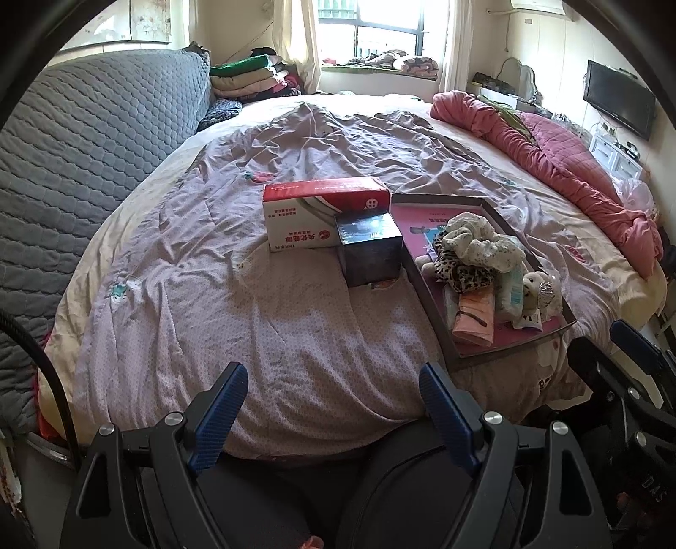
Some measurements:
The camera is separated from the point at [375, 373] by 25 cm.
In this image, the depth of the point at [441, 335] is roughly 26 cm.
The distance separating the point at [450, 224] and the point at [388, 246] is roughly 8 cm.
The range from the camera to the point at [361, 153] is 61 cm.
The distance between the lens and the point at [388, 246] is 30 cm.
As the crow flies, the point at [375, 373] to the point at [218, 118] is 144 cm.
Measured from the camera, the point at [450, 224] is 29 cm away.
Straight-line distance, the point at [312, 387] to the point at [441, 335]: 14 cm.
